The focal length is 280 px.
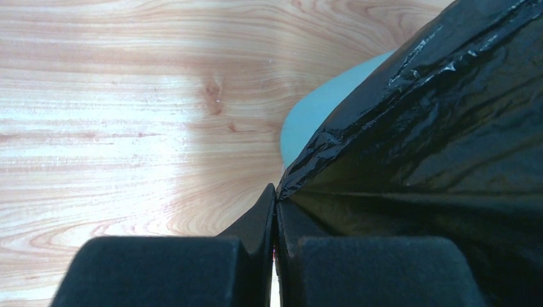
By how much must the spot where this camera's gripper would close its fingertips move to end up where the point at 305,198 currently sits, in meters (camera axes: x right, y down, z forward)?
(0.013, -0.001, -0.034)

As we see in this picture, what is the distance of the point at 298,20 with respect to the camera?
251mm

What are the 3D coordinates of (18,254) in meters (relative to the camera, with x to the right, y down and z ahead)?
(-0.204, 0.078, 0.216)

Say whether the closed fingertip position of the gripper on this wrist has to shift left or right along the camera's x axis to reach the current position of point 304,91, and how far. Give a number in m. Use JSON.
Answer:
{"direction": "right", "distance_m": 0.027}

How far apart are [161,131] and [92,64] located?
2.75 inches

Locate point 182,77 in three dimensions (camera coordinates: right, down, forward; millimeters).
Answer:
(-78, -66, 230)

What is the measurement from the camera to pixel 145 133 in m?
0.229

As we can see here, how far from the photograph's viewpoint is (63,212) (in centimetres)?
22.0

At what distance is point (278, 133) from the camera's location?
263 mm

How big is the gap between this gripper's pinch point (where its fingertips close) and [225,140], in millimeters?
114

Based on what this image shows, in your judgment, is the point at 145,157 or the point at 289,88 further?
the point at 289,88

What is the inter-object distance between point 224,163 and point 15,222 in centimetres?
16.6

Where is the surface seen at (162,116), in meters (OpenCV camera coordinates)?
(-0.096, -0.034, 0.231)

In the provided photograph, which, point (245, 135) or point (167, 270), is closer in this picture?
point (167, 270)

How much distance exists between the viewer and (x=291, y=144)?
0.814 feet

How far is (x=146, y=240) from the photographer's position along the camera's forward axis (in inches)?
1.34

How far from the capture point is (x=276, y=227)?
0.094 meters

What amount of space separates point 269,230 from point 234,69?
18.6cm

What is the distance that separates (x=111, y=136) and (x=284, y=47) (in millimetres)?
166

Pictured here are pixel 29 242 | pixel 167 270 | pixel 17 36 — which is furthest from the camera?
pixel 29 242

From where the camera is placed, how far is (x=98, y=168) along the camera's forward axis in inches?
8.77

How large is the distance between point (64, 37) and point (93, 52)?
0.068 ft

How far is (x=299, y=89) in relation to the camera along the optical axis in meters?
0.262

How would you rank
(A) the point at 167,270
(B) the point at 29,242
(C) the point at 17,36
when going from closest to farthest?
(A) the point at 167,270 → (C) the point at 17,36 → (B) the point at 29,242

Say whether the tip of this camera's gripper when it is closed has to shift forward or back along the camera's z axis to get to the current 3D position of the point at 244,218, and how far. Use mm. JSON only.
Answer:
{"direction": "back", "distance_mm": 51}

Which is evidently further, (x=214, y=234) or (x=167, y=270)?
(x=214, y=234)

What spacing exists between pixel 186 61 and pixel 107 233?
160 mm
